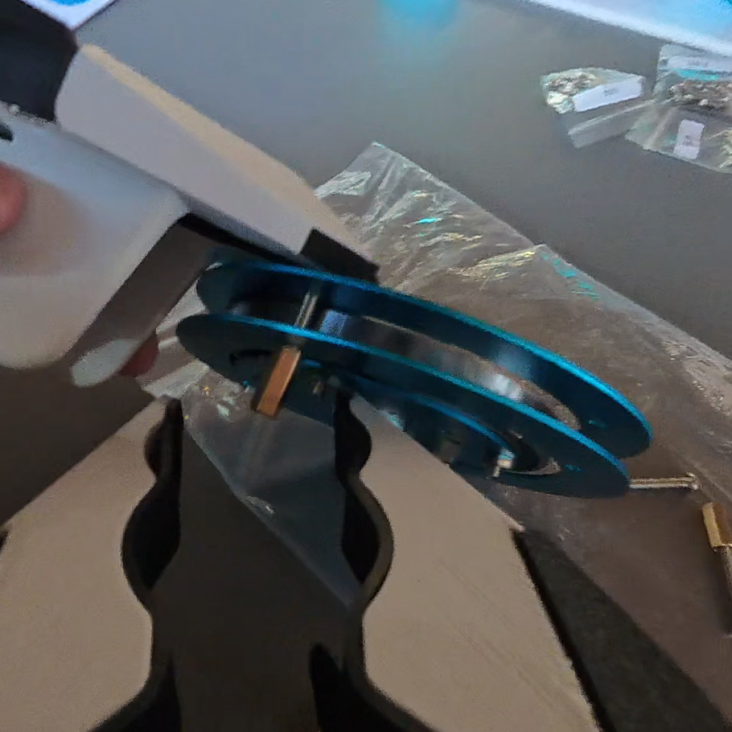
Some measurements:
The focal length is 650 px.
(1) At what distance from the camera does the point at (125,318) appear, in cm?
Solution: about 14.9 cm
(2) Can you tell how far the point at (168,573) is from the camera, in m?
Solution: about 0.198 m
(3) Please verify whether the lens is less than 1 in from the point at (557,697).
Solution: no
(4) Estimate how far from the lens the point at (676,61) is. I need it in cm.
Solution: about 39.2 cm
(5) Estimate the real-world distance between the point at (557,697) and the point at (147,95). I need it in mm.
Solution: about 112 mm
